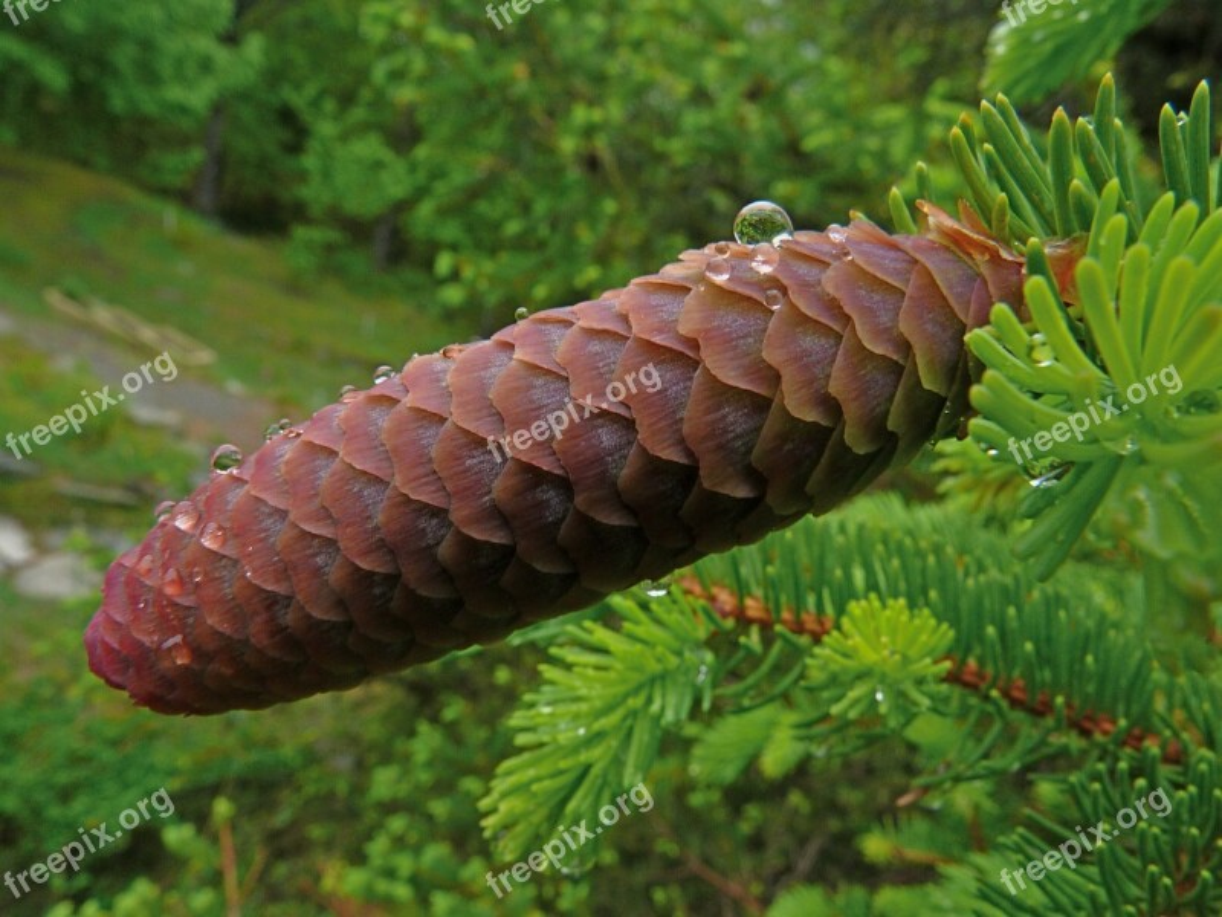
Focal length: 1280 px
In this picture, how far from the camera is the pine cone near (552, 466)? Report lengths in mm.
Approximately 138mm
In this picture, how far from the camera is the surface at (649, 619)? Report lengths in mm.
Approximately 199mm
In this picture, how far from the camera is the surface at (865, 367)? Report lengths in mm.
Approximately 130mm
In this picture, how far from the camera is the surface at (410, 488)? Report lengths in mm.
Approximately 142mm
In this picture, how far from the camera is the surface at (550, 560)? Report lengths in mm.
Approximately 142mm
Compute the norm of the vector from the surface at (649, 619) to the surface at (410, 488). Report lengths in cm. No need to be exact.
Approximately 7cm
